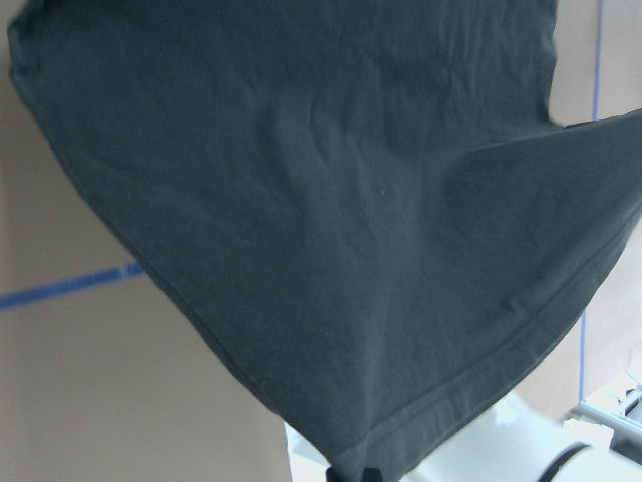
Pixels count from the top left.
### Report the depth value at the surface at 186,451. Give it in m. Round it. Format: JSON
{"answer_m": 0.41}

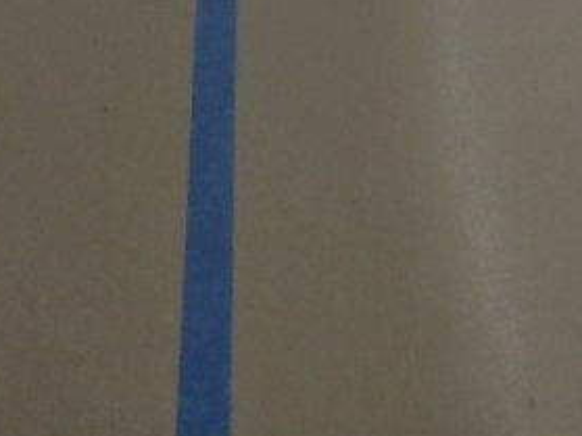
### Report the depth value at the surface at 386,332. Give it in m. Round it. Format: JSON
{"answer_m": 0.20}

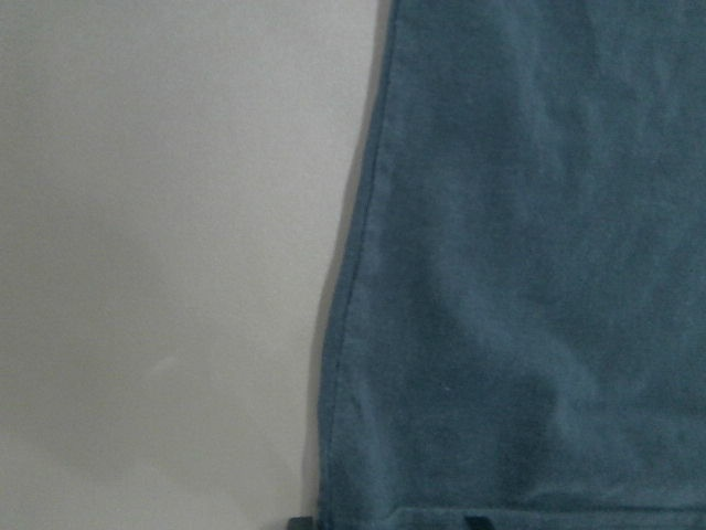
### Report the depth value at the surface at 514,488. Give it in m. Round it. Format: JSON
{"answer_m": 0.16}

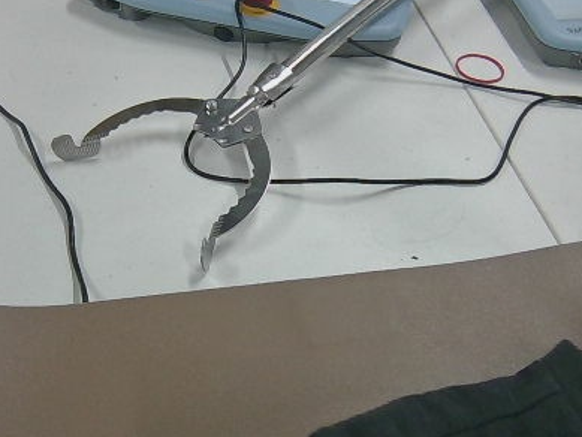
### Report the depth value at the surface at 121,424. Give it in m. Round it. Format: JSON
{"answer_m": 0.25}

